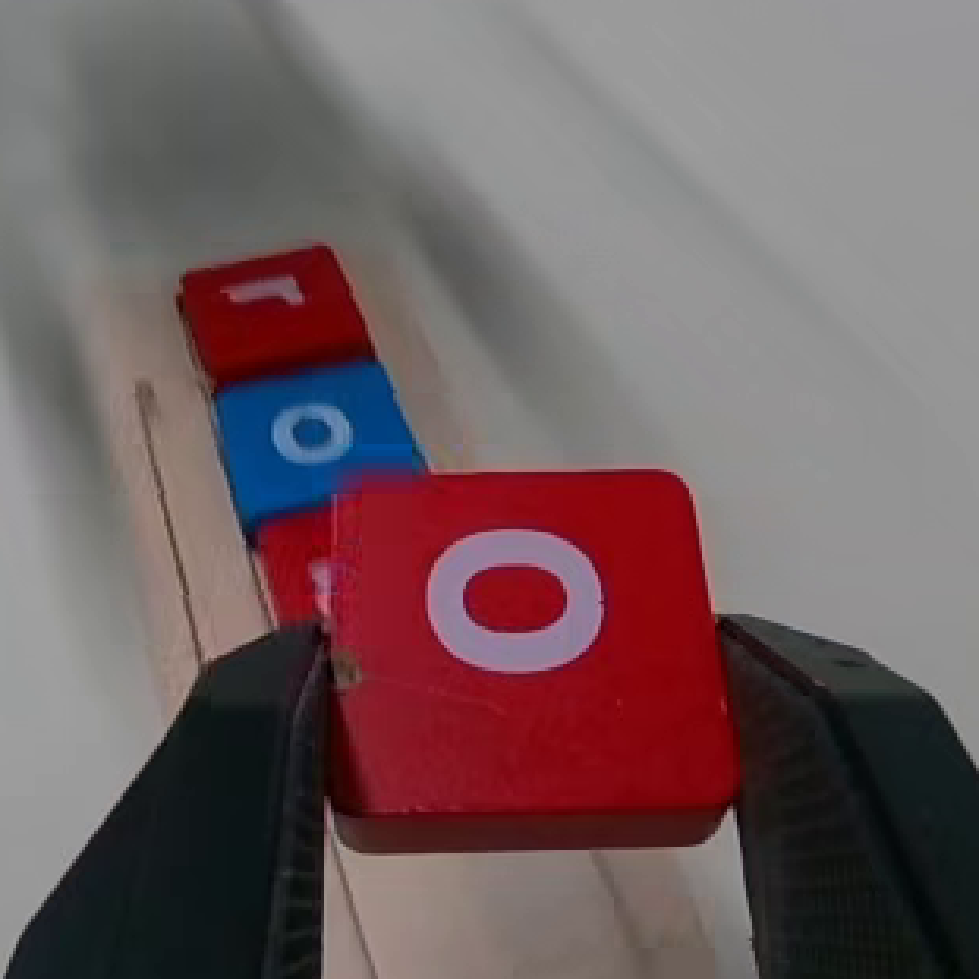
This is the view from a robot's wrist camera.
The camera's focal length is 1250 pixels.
> If the photo were rotated 90 degrees counterclockwise, would the red block @ (x=520, y=621) appear above or below the blue block @ (x=303, y=432)?
Above
> Which way does the blue block @ (x=303, y=432) travel if it's shoved outward, away from the photo's middle, left or right?
Left
> Of the red block @ (x=520, y=621) and the blue block @ (x=303, y=432), is the red block @ (x=520, y=621) the one that isn't nearer the camera?
No
> With fake shallow focus locked on the nearest part of the scene, which of the blue block @ (x=303, y=432) or the red block @ (x=520, y=621) would look crisper?
The red block
